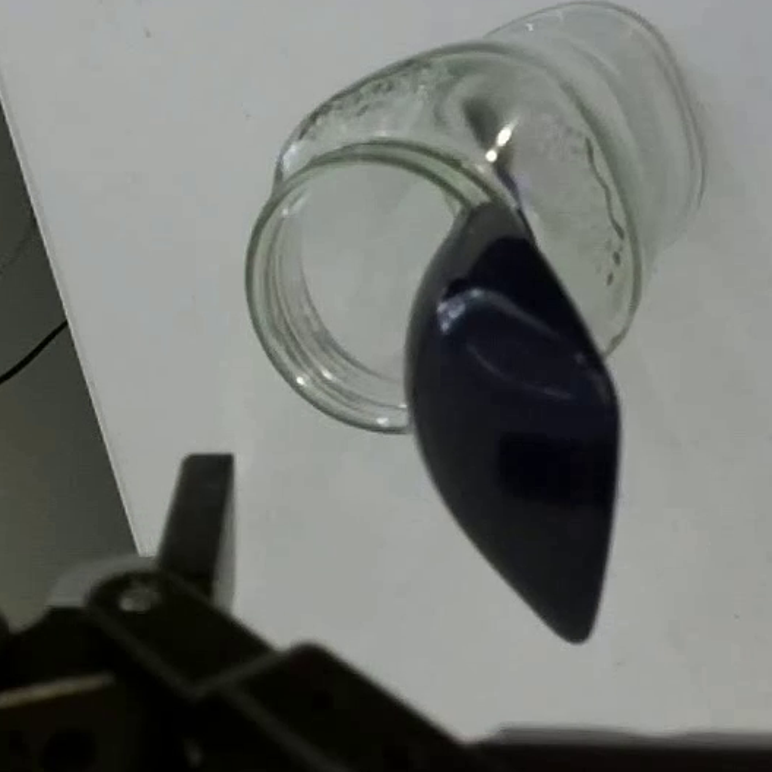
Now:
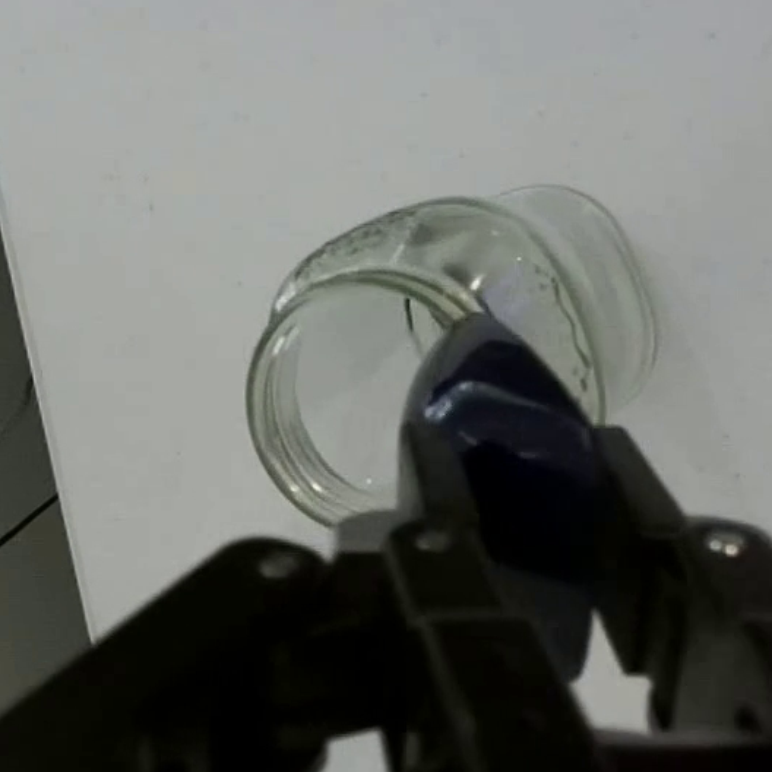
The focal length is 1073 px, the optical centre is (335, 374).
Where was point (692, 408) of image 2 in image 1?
[740, 247]
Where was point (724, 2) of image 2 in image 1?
out of view
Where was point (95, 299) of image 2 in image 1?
[93, 134]
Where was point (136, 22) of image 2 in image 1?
out of view
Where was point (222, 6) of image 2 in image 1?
out of view
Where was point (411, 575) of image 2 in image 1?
on the gripper
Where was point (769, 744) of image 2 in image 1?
on the gripper
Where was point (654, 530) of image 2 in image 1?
on the gripper
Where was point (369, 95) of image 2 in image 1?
out of view
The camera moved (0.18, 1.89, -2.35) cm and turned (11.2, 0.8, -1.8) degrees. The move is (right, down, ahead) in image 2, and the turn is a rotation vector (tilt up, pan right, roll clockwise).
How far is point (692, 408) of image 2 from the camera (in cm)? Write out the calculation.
Same point in image 1: (740, 247)
Lens distortion: small
Without the rotation = (740, 247) rotated by (-11.2, -0.8, 1.8) degrees = (722, 470)
Parallax in y = 470 - 408 = 62 px
Pixels from centre = 470 - 374 = 96 px
Depth = (focal length × move down - pixels from centre × move ahead) / parallax = (1073 × 1.89 - 96 × (-2.35)) / 62 = (2027.97 - (-225.6)) / 62 = 2253.57 / 62 = 36.3 cm
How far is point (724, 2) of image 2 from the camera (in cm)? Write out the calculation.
Same point in image 1: out of view, so can't triangulate
Depth ≈ 34.2 cm
